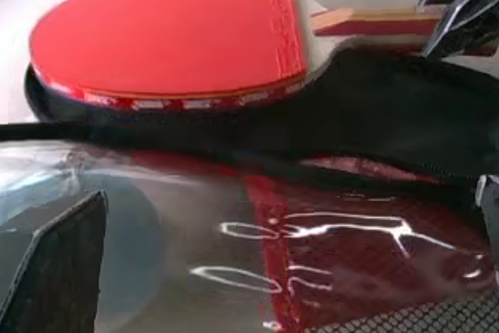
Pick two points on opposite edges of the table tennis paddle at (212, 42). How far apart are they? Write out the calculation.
Physical size ≈ 20.2 cm
Endpoints: (31, 42), (424, 42)
Size in pixels = 424 - 31 = 393 px
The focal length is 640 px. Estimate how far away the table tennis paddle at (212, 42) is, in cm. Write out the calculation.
Depth = focal length × physical size / size in pixels = 640 × 20.2 / 393 = 32.9 cm
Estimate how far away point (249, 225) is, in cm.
27.9
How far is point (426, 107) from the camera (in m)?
0.325
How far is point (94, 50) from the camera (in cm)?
31.6
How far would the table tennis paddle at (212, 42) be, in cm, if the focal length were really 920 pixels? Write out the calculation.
Depth = focal length × physical size / size in pixels = 920 × 20.2 / 393 = 47.3 cm
